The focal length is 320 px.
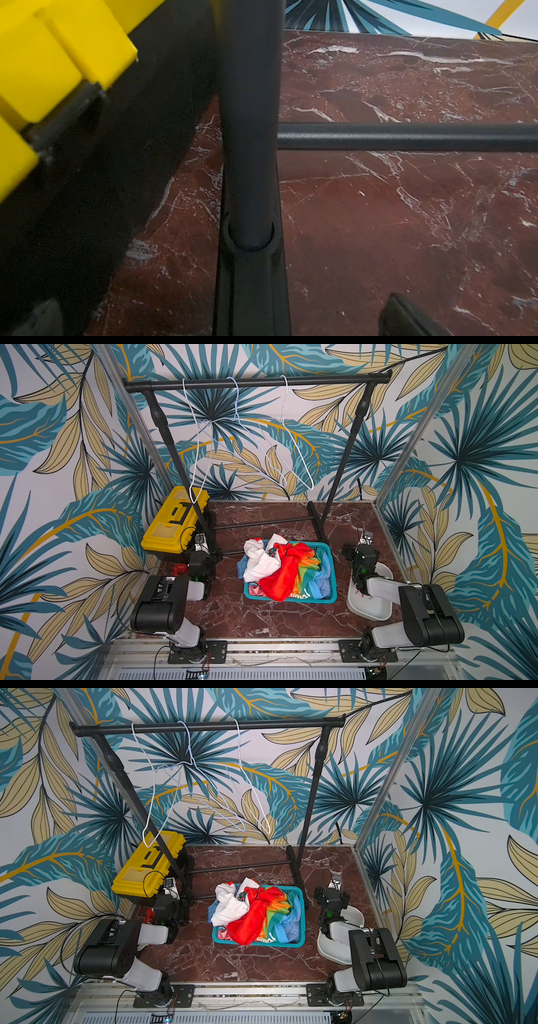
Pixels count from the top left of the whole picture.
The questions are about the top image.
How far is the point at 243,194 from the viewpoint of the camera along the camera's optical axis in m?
0.138

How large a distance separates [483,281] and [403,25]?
1.036ft

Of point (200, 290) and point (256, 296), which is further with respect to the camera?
point (200, 290)

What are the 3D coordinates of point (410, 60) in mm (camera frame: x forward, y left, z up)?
(362, -148, 110)

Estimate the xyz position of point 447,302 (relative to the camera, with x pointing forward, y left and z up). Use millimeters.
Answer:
(205, -95, -68)

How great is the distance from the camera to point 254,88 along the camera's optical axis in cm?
10.0

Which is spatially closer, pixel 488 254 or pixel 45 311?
pixel 45 311

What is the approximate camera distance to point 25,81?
0.239 ft

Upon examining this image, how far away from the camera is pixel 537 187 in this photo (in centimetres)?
26.2

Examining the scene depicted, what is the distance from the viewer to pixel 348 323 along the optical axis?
0.631 ft

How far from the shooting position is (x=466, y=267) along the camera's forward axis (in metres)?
0.219

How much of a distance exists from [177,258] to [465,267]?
173mm

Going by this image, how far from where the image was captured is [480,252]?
227 mm

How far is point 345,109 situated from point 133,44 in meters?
0.223

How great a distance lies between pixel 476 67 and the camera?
35.7 centimetres

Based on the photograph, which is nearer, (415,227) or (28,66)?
(28,66)

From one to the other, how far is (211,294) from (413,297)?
0.113 m
